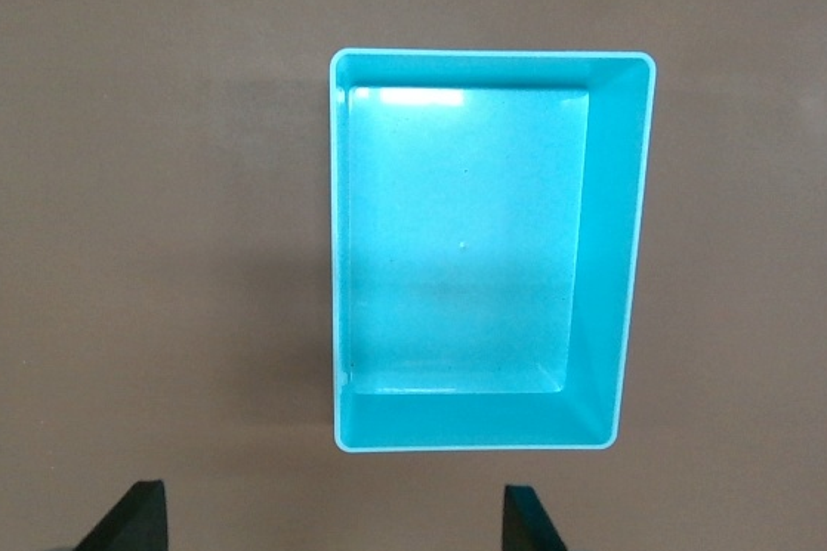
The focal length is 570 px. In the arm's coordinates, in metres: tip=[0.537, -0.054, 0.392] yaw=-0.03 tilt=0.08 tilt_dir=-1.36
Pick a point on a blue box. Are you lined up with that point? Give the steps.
Blue box: pixel (487, 167)
Where the gripper would land: (354, 275)
Error right in the image ≈ 0.125 m
Error up in the image ≈ 0.100 m
Image right, in the arm's axes = (cos(yaw), sin(yaw)) = (cos(-0.03), sin(-0.03)) = (1.000, -0.030)
Image up, in the arm's axes = (-sin(yaw), cos(yaw)) = (0.030, 1.000)
Move = error right · image right + error up · image up = 0.125 · (1.000, -0.030) + 0.100 · (0.030, 1.000) = (0.128, 0.096) m
Goal = tip + move = (0.537, -0.054) + (0.128, 0.096) = (0.665, 0.042) m
Length of the move = √(0.128² + 0.096²) = 0.160 m
Lined up (within 0.02 m)? 0.160 ≥ 0.02, so no
